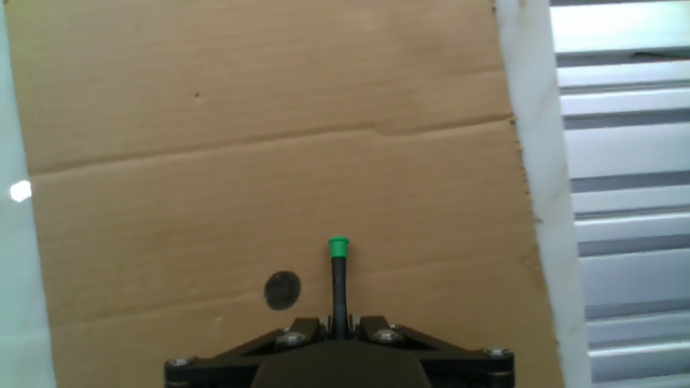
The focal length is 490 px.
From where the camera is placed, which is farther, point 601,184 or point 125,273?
point 601,184

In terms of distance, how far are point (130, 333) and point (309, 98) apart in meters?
0.170

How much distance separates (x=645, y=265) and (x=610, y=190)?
5.2 centimetres

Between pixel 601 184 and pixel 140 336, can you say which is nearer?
pixel 140 336

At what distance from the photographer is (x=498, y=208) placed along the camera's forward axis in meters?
0.295

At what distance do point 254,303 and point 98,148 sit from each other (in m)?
0.128

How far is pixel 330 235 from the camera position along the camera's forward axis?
0.943ft

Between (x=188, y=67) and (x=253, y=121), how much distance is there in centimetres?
5.0

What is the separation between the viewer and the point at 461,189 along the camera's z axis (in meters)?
0.294

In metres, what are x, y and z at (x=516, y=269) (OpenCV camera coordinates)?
(0.101, 0.048, 0.294)

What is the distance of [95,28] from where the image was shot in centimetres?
28.7

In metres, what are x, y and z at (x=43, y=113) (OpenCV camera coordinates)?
(-0.177, -0.044, 0.284)

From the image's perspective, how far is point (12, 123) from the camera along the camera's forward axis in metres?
0.286

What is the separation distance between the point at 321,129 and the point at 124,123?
11.5 centimetres

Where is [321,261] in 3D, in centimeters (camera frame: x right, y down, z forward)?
(-1.6, 4.2, 28.6)

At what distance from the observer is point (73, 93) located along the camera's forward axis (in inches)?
11.21

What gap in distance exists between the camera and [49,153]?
283mm

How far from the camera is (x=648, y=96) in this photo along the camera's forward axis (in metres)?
0.313

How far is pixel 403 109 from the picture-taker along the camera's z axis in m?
0.294

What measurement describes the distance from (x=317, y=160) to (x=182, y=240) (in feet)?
0.299

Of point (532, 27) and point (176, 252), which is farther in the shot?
point (532, 27)
